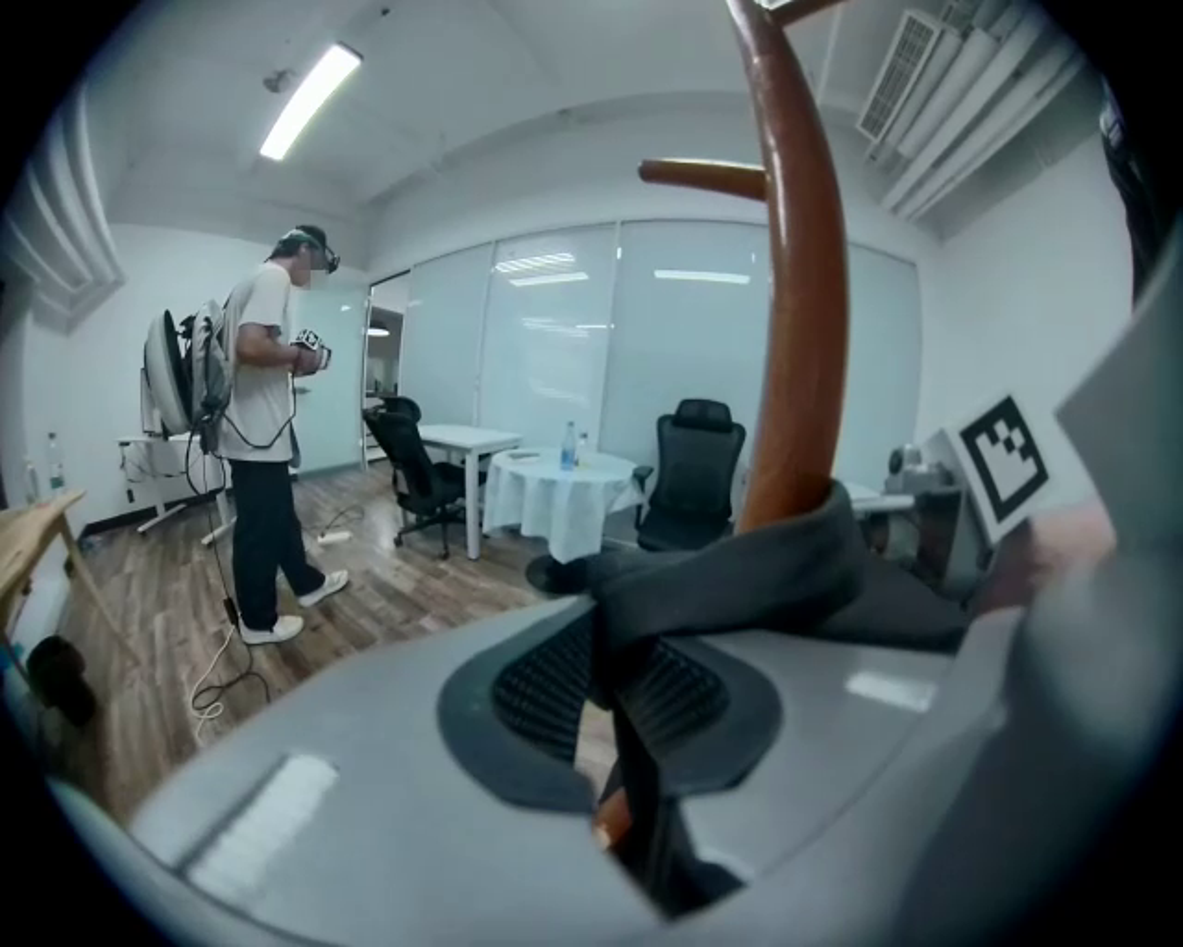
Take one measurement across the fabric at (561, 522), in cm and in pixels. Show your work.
Real size ≈ 39.2 cm
Endpoints: (558, 561), (565, 472)
Size in pixels = sqrt((565 - 558)^2 + (561 - 472)^2) = 89 px
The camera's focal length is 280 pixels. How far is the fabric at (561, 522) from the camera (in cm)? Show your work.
Distance from the camera = focal length * real size / size in pixels = 280 * 39.2 / 89 = 123.3 cm
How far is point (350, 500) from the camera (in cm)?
221.2
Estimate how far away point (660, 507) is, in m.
1.642
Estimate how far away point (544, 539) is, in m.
2.087
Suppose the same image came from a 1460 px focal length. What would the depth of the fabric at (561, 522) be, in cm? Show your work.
Distance from the camera = focal length * real size / size in pixels = 1460 * 39.2 / 89 = 643.1 cm
